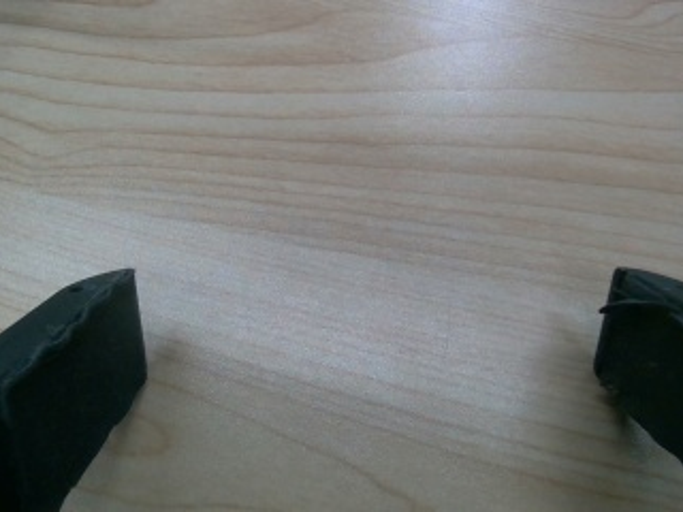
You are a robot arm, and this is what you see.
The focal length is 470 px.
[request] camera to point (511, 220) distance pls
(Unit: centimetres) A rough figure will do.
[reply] Approximately 11 centimetres.
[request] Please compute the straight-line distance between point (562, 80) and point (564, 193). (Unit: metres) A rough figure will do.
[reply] Looks like 0.04 metres.
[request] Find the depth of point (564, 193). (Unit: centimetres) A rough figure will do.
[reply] Looks like 12 centimetres.
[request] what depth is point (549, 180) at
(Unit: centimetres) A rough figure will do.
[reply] Roughly 12 centimetres.
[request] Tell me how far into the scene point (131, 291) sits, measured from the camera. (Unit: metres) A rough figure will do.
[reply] Roughly 0.08 metres.
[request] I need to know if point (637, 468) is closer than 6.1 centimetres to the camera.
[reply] nope
